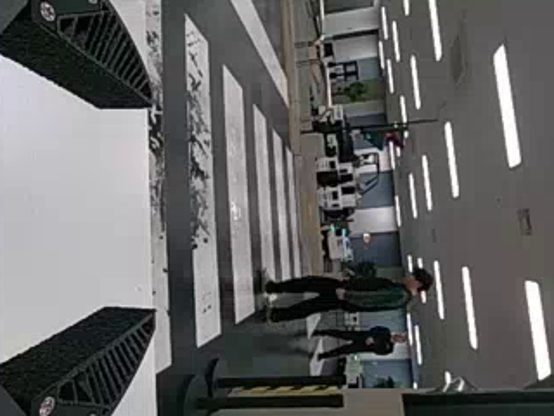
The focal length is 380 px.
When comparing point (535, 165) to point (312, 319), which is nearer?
point (535, 165)

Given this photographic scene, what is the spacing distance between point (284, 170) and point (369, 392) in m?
3.650

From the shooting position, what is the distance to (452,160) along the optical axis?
6.076 metres

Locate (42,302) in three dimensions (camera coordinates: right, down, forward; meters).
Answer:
(-0.233, 0.094, 0.382)

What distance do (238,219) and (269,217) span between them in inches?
47.12

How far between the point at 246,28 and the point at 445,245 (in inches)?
213.58

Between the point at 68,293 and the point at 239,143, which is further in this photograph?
the point at 239,143

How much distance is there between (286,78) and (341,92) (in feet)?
17.617

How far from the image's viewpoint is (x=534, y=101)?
3.272m

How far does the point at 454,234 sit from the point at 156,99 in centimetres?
591.2

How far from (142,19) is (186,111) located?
6.446 ft

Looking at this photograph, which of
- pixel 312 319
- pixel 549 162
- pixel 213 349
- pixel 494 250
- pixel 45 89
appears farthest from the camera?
pixel 312 319

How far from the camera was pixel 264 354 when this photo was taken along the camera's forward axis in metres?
3.821

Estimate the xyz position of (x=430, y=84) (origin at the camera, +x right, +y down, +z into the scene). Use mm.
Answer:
(3063, -2476, 7346)

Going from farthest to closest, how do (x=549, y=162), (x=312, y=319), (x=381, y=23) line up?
(x=381, y=23) → (x=312, y=319) → (x=549, y=162)

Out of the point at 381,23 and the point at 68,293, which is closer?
the point at 68,293

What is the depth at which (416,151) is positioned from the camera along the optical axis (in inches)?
371.82

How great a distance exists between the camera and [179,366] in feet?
7.026

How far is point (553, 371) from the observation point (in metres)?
3.305

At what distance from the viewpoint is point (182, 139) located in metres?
2.446

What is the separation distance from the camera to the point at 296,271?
598.7 cm

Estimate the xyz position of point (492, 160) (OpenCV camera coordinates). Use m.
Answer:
(2.609, -0.577, 4.415)

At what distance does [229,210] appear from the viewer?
3189mm
